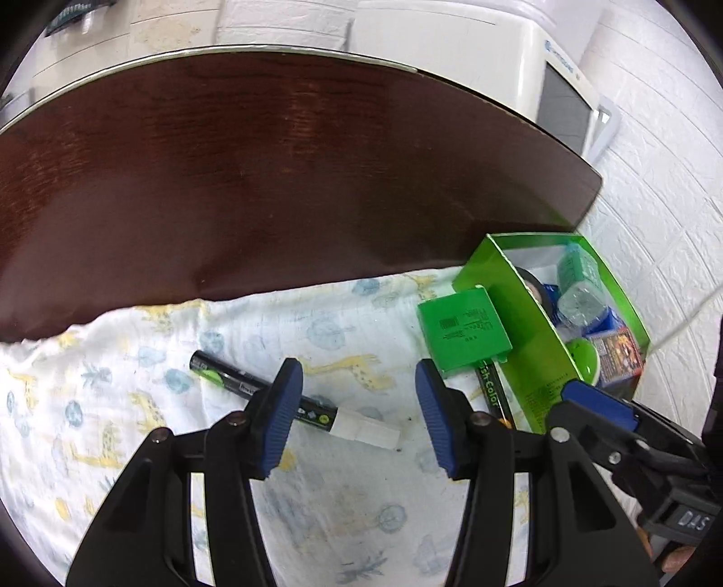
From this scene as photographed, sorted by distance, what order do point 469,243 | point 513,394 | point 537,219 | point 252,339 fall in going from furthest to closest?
point 537,219 > point 469,243 > point 513,394 > point 252,339

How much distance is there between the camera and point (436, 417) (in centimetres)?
8.4

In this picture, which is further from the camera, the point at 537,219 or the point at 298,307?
the point at 537,219

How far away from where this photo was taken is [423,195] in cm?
17.0

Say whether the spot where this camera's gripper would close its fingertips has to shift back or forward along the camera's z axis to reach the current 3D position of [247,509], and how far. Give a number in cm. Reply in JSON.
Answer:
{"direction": "back", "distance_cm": 8.8}

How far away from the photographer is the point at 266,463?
0.065m

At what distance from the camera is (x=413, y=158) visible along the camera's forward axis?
14.4 centimetres

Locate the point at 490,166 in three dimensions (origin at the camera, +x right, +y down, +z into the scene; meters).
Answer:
(0.094, -0.094, 0.170)

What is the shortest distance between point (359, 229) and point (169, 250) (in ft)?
0.377

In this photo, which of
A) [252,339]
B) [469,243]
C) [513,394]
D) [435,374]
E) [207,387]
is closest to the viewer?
[435,374]

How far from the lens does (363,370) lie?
18.9 centimetres

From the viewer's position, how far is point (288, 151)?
11.3 centimetres

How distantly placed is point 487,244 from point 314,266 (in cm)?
14.3

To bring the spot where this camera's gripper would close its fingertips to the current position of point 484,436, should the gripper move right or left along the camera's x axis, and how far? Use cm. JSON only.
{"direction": "right", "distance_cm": 3.5}

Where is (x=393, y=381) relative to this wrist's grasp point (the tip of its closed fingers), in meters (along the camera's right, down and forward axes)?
(0.023, 0.026, 0.059)

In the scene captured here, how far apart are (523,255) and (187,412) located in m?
0.361

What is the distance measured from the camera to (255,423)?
0.238 feet

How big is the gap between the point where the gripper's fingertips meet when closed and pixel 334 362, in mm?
60

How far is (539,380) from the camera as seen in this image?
0.596ft

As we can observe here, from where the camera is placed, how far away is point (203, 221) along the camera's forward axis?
12.1cm

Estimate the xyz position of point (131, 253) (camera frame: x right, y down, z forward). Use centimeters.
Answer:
(-12.4, -2.3, 10.9)

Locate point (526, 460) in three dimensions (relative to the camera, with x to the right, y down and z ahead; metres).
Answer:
(0.049, 0.050, 0.061)

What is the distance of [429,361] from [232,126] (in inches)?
5.18

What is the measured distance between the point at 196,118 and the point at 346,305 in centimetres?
16.3

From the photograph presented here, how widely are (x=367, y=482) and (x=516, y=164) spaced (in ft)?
0.827

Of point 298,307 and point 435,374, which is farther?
point 298,307
